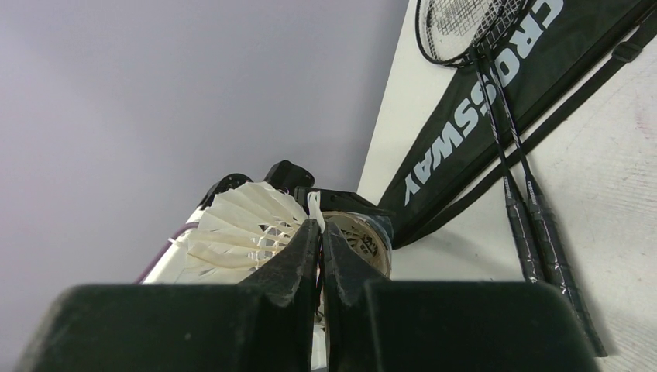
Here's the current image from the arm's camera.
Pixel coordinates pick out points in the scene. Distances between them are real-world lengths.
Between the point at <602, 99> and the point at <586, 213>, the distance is 12.9 cm.
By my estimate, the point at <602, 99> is 37.3 cm from the camera.
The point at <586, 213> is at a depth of 36.9 cm.
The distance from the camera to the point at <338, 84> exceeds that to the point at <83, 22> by 17.7 cm.
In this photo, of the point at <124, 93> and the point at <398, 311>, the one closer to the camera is the point at <398, 311>.
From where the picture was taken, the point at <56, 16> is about 55.5 cm away.
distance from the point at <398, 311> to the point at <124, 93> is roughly 71.8 cm
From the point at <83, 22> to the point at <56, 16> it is 3.7 cm.
